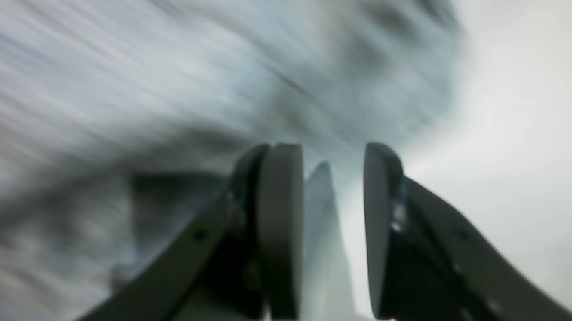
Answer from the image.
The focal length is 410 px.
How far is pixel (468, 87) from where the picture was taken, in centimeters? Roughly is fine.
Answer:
16 cm.
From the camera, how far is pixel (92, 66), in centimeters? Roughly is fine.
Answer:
15 cm.
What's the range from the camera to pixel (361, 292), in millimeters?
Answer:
171 mm.
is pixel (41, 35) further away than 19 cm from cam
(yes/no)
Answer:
No.
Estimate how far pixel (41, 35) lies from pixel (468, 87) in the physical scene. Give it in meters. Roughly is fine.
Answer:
0.15 m.
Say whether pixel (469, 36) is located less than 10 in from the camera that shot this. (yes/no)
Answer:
Yes.
